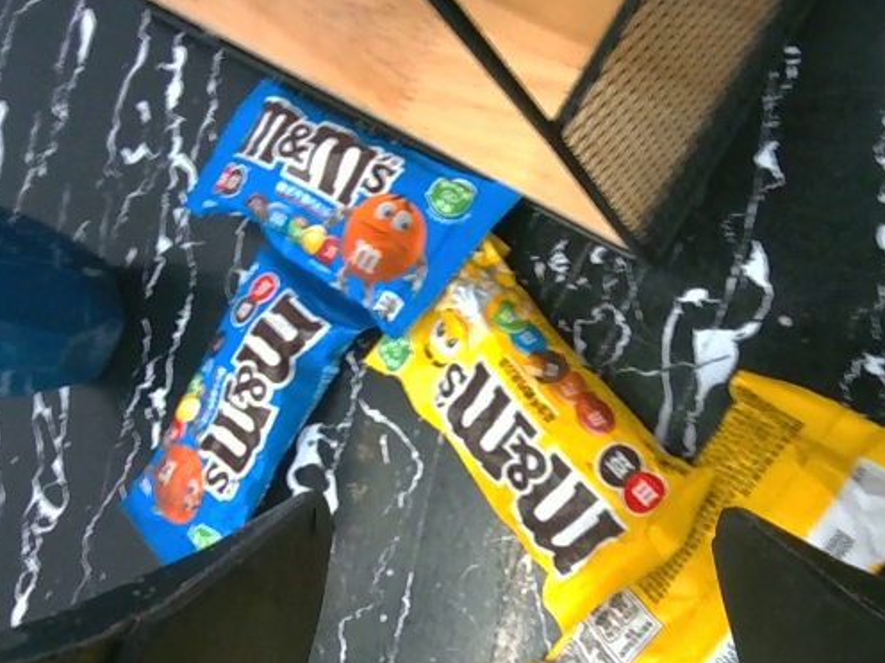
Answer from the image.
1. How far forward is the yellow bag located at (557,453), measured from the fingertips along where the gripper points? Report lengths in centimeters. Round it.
Still 5 centimeters.
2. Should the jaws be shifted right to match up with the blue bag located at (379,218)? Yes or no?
No
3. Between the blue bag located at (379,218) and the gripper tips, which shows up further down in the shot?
In the shot, the gripper tips appear further down.
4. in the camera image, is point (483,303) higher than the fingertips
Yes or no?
Yes.
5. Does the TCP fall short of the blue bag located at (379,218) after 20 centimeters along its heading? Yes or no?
No
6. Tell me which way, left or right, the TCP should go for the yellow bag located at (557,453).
From what I can see, right.
